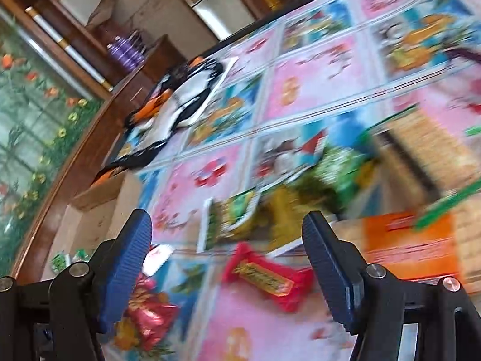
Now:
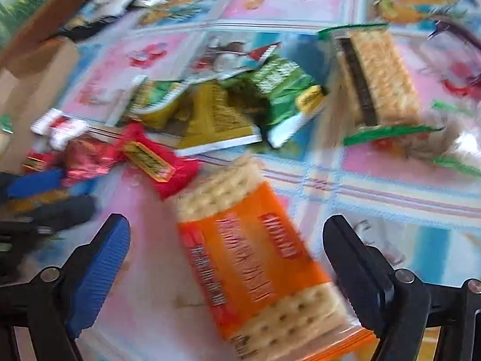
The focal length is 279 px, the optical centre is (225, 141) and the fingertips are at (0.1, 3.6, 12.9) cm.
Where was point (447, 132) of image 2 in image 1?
out of view
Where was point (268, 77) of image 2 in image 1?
[329, 168]
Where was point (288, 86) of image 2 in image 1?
[348, 170]
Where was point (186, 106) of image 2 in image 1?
[263, 213]
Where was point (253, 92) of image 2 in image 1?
[320, 185]
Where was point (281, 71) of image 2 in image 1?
[339, 160]
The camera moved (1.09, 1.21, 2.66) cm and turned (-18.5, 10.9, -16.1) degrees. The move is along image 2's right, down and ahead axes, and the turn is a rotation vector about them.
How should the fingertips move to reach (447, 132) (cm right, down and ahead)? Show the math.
Match in image 1: out of view, so can't triangulate
Depth by eye ≈ 11.9 cm
Right of the camera ≈ 12.4 cm
Down from the camera ≈ -0.5 cm
From the fingertips = (right, down, depth) − fingertips = (12.4, -0.5, 11.9) − (0.1, 3.6, 12.9) = (12.3, -4.1, -1.0) cm
If I closed now, would that point be between the fingertips? no
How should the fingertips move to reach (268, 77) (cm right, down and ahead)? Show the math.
Match in image 1: (329, 168)
Lens distortion: too large to triangulate
Depth by eye ≈ 16.5 cm
Right of the camera = (x − centre x) × depth ÷ focal length = (268 − 225) × 16.5 ÷ 279 = 2.5 cm
Down from the camera = (y − centre y) × depth ÷ focal length = (77 − 141) × 16.5 ÷ 279 = -3.8 cm
From the fingertips = (right, down, depth) − fingertips = (2.5, -3.8, 16.5) − (0.1, 3.6, 12.9) = (2.4, -7.4, 3.6) cm
If I closed now, would that point be between the fingertips? no
